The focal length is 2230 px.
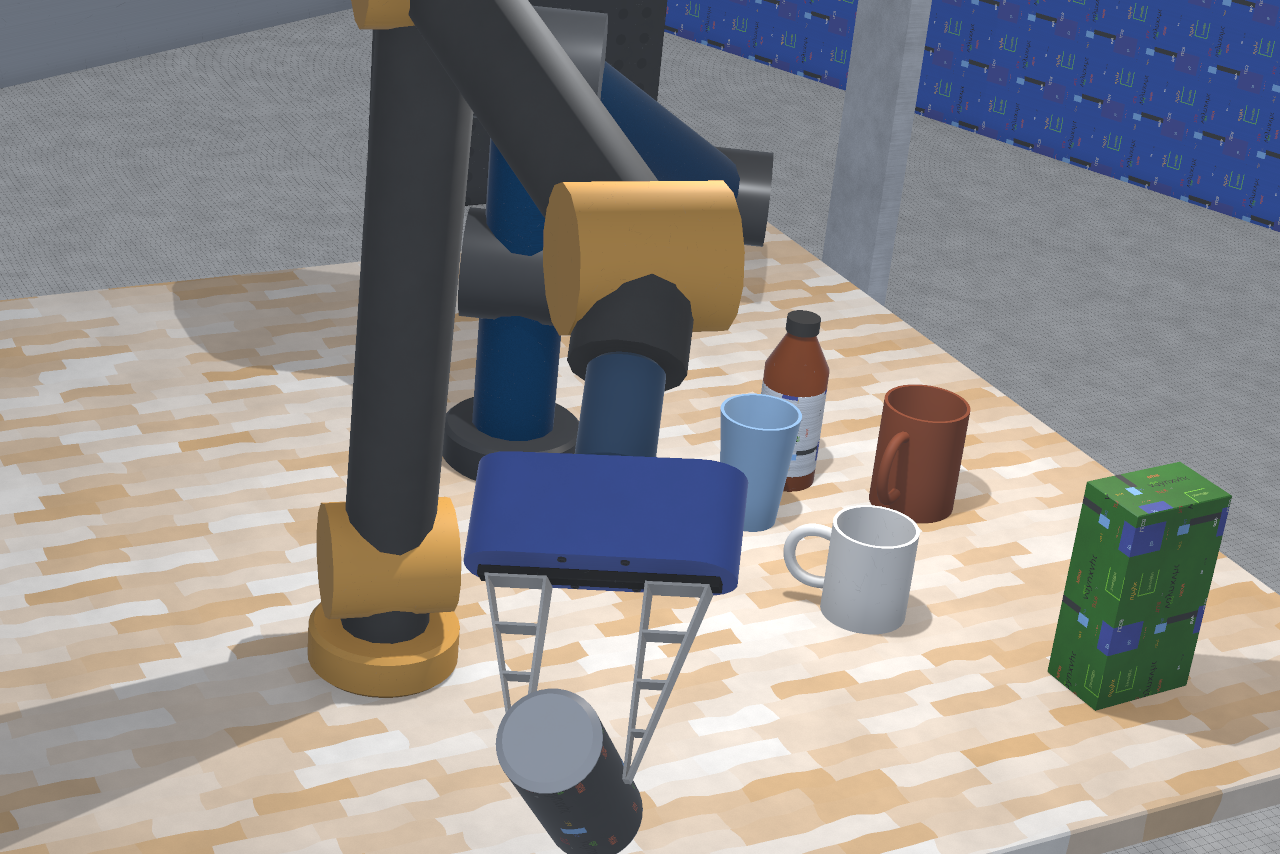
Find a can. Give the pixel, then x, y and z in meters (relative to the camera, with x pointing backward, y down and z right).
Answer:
(569,772), at (-1.073, 0.166, -0.034)

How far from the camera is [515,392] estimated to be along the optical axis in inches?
76.94

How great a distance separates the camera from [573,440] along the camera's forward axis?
1990 mm

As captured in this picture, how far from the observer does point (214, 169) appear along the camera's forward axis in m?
4.972

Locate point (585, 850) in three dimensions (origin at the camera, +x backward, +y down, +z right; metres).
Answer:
(-1.168, 0.222, -0.029)

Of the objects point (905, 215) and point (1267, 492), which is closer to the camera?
point (1267, 492)

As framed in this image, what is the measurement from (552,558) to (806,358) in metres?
0.820

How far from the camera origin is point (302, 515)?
6.212 feet

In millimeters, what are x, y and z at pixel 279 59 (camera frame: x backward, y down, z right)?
(-5700, -939, -921)

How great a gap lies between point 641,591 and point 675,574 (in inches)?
1.44

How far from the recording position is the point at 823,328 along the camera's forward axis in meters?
2.346

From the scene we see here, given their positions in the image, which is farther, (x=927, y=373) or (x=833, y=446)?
(x=927, y=373)

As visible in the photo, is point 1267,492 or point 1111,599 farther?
point 1267,492

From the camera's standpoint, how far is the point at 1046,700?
174.4 centimetres

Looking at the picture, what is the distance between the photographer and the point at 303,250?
4611 millimetres

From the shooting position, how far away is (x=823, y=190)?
5216mm

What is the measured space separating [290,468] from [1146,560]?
74.8cm

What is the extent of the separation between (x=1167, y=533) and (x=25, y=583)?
34.88 inches

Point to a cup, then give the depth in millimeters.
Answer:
(759, 450), 1895 millimeters
